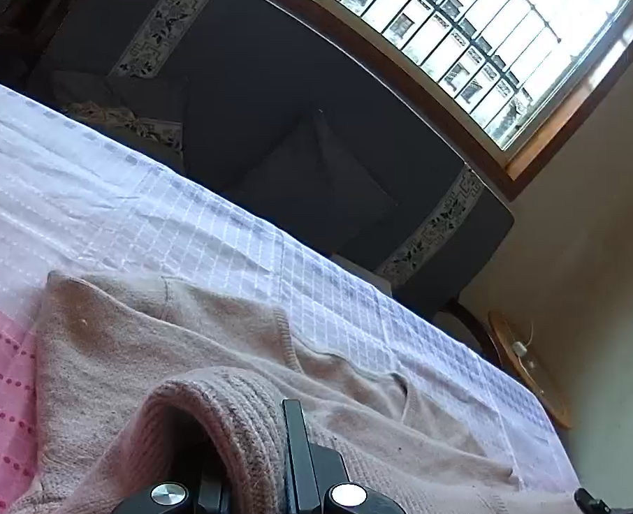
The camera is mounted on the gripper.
Taking depth into account, the surface at (272, 422) and the surface at (491, 295) are 187 cm apart.
Straight-line distance, the surface at (311, 506) to the surface at (274, 45): 121 cm.
The z-distance from the camera to the surface at (465, 181) is 137 cm.
